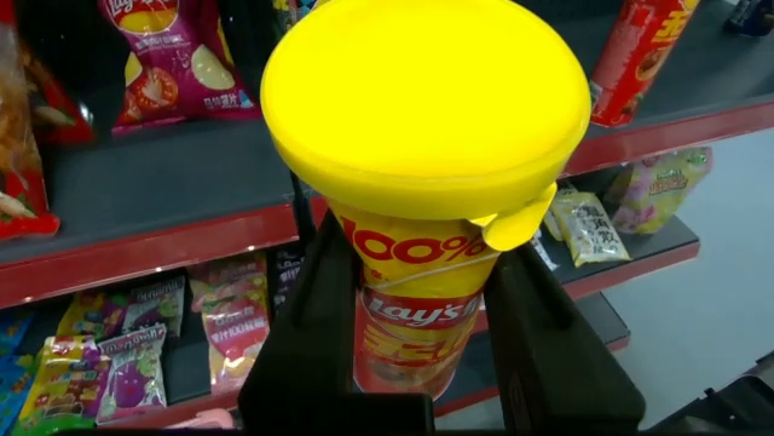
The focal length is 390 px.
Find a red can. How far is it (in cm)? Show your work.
Position in the image: (651, 22)
Endpoints: (607, 40), (658, 68)
Span in pixels = √((658 − 607)² + (68 − 40)²) = 58 px
True span ≈ 6.4 cm
Distance from the camera = focal length × true span / span in pixels = 390 × 6.4 / 58 = 43.0 cm
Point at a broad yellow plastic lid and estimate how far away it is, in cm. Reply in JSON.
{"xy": [433, 143], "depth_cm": 6.4}
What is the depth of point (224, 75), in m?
0.46
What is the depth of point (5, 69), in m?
0.38
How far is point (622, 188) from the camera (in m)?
0.88
